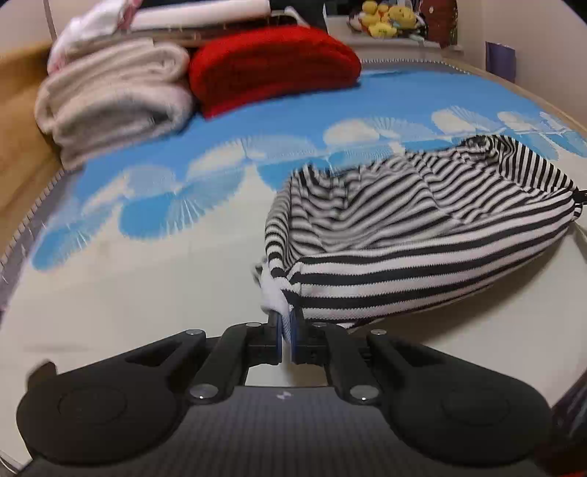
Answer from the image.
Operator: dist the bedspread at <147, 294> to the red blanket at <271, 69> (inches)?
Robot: 30 inches
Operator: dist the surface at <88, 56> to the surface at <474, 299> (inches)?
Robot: 46 inches
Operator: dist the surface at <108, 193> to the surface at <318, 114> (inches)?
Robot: 23 inches
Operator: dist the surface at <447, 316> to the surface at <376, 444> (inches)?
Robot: 10 inches
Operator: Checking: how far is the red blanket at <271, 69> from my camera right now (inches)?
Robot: 29 inches
